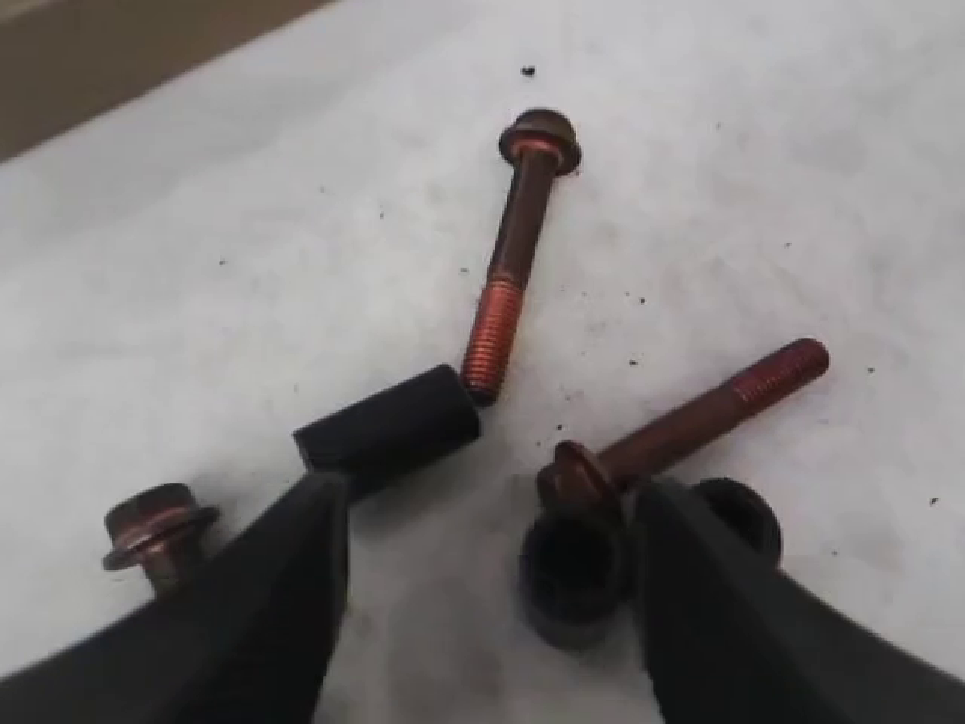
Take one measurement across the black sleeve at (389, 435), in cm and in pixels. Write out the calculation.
Actual size ≈ 1.7 cm
Endpoints: (371, 397), (408, 472)
Size in pixels = √((408 - 371)² + (472 - 397)²) = 84 px
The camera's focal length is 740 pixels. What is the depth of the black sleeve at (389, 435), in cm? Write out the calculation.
Depth = focal length × actual size / size in pixels = 740 × 1.7 / 84 = 15.0 cm
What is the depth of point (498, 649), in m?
0.144
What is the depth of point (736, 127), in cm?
20.6
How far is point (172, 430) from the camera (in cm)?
15.7
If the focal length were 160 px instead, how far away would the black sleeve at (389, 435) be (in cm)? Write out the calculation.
Depth = focal length × actual size / size in pixels = 160 × 1.7 / 84 = 3.2 cm
